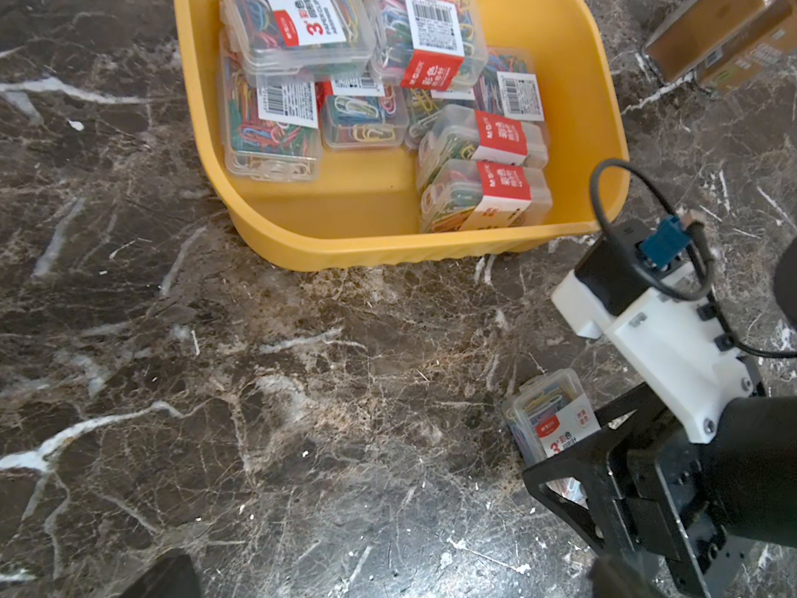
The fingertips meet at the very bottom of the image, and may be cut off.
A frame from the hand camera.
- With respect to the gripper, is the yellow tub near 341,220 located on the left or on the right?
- To grasp the yellow tub near 341,220, the jaws have to slide left.
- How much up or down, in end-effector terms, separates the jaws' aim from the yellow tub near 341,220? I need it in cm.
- On the wrist cam picture, the yellow tub near 341,220 is away from where the fingers aim, vertically, by 4.0 cm up.
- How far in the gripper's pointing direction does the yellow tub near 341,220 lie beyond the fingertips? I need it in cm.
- The approach-axis offset between the TCP and the yellow tub near 341,220 is 18.9 cm.
